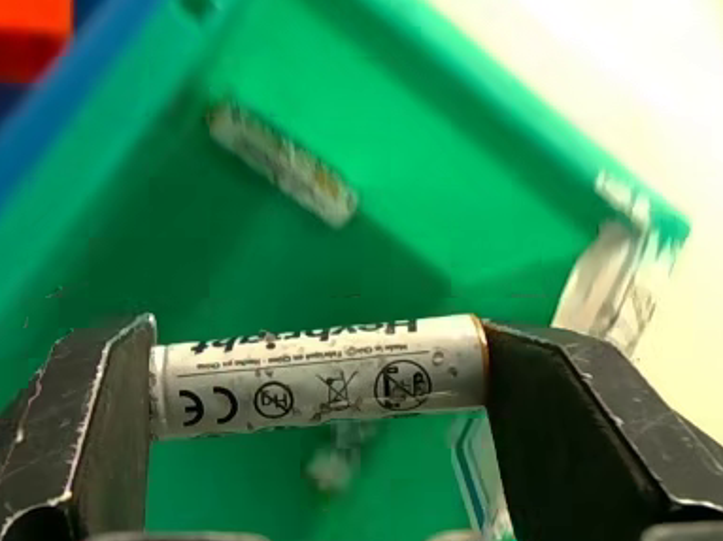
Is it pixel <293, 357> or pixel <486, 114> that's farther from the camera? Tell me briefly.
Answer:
Pixel <486, 114>, it's more distant.
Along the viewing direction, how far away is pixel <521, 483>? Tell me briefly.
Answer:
Approximately 92 millimeters.
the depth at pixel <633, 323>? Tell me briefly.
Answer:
166 millimeters from the camera.
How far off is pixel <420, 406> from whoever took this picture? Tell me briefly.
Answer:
Maybe 104 millimeters.
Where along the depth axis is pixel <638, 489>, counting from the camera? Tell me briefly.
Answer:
Around 65 millimeters.
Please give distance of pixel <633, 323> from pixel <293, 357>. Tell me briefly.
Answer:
Roughly 93 millimeters.
